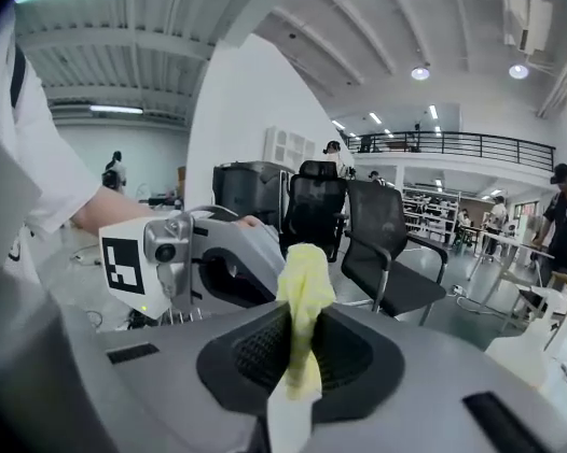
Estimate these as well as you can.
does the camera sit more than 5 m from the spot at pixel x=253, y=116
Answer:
no
